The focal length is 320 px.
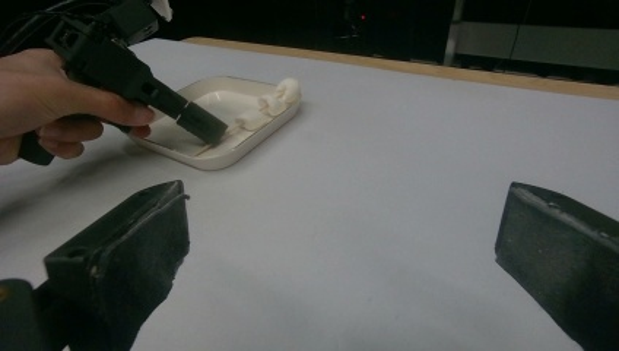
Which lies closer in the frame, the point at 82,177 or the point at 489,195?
the point at 489,195

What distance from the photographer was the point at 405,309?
0.541ft

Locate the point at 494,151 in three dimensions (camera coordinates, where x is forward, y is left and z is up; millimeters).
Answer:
(267, -157, 20)

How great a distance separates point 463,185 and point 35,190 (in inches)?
13.83

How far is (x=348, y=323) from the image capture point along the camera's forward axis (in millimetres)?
161

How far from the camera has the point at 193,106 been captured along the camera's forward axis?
0.896 ft

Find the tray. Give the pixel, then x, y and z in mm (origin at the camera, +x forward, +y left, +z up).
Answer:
(219, 157), at (262, 73, 15)

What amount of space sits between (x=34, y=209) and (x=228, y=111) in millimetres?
194

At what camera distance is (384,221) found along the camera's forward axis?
0.703ft

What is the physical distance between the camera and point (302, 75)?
0.44 meters

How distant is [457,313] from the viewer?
161 millimetres

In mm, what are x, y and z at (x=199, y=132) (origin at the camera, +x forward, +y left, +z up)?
(282, 97, 38)

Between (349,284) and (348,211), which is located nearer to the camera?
(349,284)

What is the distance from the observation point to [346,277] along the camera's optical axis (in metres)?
0.18

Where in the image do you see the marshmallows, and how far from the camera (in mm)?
(278, 100), 356 mm

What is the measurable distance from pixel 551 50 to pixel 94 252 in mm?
1795

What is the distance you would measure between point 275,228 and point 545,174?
0.680 ft

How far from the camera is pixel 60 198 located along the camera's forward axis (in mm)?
260

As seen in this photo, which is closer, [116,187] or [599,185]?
[599,185]
